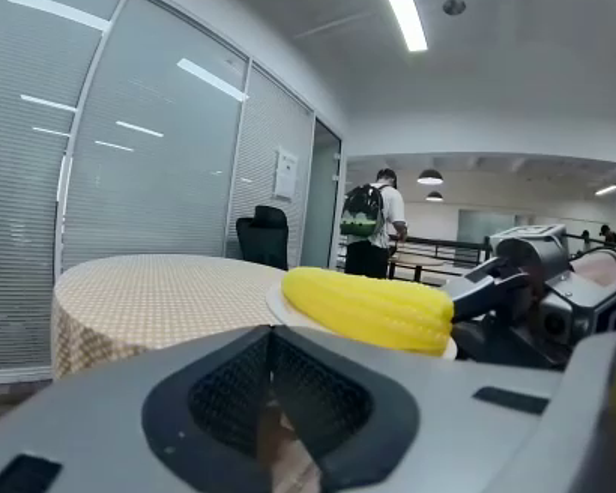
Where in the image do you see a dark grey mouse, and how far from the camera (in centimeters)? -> This image doesn't seem to have a dark grey mouse in it.
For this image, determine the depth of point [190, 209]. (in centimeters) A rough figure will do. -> 120 centimeters
